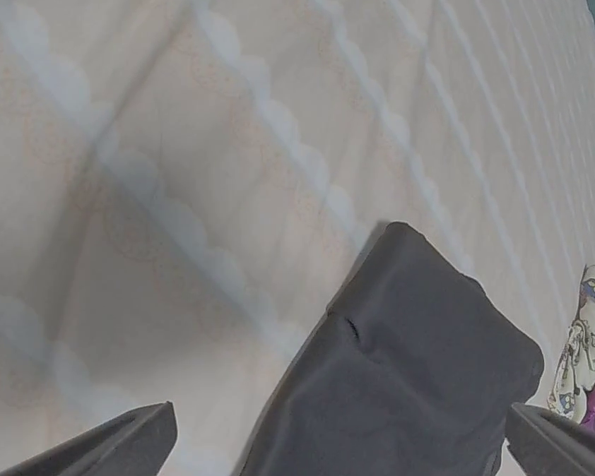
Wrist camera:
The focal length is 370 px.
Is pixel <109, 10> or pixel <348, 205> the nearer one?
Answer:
pixel <109, 10>
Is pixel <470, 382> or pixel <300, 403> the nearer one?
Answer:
pixel <300, 403>
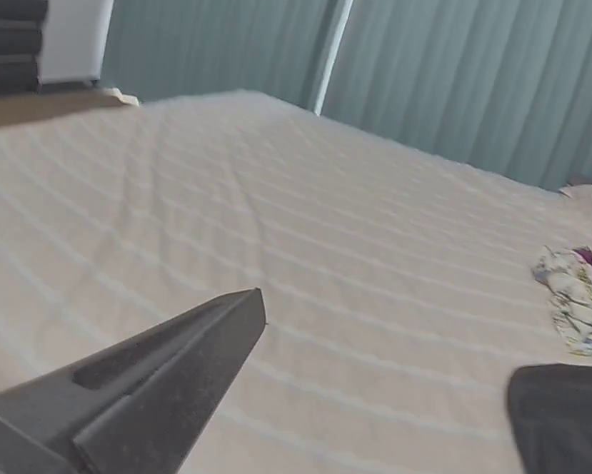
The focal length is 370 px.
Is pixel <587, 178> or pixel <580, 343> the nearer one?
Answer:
pixel <580, 343>
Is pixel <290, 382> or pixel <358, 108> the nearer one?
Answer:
pixel <290, 382>
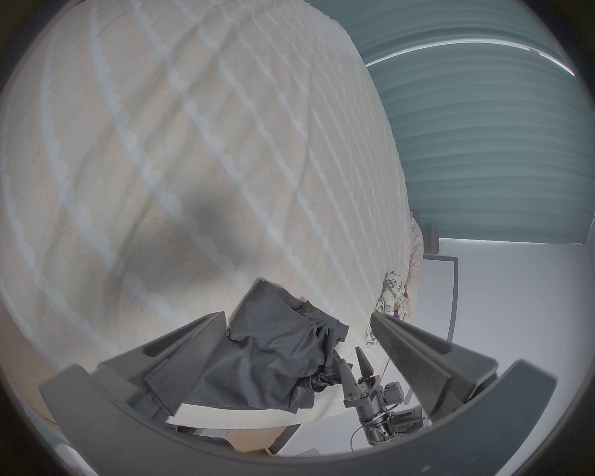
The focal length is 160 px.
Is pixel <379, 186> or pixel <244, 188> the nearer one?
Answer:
pixel <244, 188>
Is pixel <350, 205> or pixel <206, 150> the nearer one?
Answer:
pixel <206, 150>
